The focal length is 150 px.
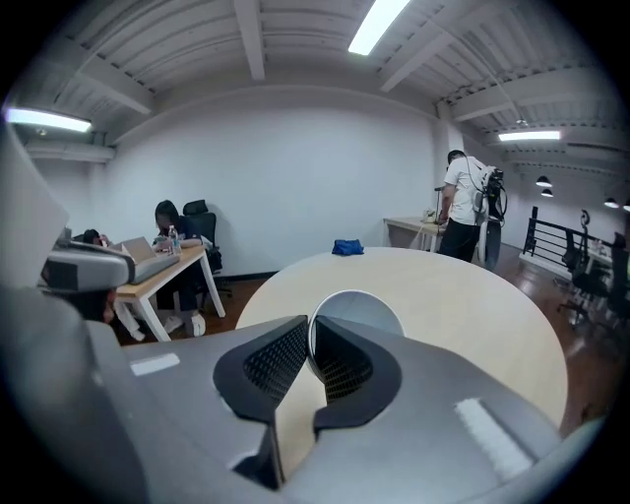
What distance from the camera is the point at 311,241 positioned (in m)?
1.944

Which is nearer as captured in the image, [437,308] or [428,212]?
[437,308]

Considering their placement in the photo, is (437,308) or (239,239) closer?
(437,308)

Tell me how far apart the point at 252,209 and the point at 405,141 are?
232.6 cm

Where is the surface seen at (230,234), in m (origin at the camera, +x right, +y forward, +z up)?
(-1.091, 1.750, 0.183)

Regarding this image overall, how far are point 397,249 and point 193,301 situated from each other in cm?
163.0

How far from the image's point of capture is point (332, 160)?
1.657m

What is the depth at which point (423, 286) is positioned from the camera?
0.411 metres

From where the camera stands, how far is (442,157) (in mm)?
1722

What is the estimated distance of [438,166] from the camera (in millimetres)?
1842

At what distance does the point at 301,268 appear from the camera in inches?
24.40

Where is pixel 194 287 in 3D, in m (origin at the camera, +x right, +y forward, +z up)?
(-1.106, 1.109, -0.356)

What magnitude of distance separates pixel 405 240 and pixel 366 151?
1.422 metres

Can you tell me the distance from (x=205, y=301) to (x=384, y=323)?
6.627ft

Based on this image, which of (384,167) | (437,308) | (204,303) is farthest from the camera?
(384,167)

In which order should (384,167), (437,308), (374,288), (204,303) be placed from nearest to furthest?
(437,308), (374,288), (204,303), (384,167)

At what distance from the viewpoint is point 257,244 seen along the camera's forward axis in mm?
1844

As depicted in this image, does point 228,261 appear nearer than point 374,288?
No

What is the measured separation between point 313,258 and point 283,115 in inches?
71.02

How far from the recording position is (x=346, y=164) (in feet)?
5.558

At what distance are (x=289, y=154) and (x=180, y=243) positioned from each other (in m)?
1.482

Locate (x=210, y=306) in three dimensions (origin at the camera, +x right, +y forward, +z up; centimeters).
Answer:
(-119.6, 141.2, -65.4)

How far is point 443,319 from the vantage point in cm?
27.5
